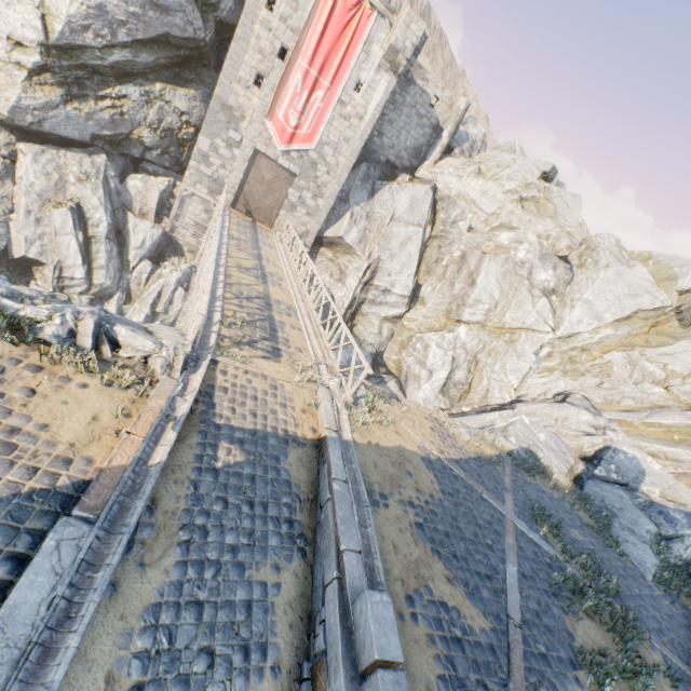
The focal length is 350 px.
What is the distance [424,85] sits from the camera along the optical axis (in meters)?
24.7

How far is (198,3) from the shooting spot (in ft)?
61.1

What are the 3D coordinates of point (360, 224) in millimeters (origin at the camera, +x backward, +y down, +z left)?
(-25875, -9097, -1092)

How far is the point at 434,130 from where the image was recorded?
86.7 ft

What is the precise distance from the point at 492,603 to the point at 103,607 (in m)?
6.36

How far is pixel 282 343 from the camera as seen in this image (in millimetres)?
10484

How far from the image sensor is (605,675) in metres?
6.23

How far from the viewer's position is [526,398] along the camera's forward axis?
2083cm

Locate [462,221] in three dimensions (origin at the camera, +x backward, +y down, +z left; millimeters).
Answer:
(-26891, -9622, -9118)

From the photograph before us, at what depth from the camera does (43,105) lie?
57.6 ft

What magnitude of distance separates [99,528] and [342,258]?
24.1 m

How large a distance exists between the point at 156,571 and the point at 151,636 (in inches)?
28.0

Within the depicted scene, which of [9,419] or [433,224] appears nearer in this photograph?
[9,419]

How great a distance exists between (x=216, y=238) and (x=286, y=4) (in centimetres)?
1634

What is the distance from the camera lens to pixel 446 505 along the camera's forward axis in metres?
8.23

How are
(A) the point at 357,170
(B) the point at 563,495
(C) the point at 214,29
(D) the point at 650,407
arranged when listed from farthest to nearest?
(A) the point at 357,170 > (C) the point at 214,29 > (D) the point at 650,407 > (B) the point at 563,495

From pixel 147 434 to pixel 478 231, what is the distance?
26.9 metres

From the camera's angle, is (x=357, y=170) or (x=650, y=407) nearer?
(x=650, y=407)

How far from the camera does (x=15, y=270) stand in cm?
1884

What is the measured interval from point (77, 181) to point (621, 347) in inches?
1311

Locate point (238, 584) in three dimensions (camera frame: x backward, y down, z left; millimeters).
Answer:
(-5168, 3577, 1607)

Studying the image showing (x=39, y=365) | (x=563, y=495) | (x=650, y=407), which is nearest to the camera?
(x=39, y=365)

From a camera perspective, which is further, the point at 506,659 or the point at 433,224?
the point at 433,224
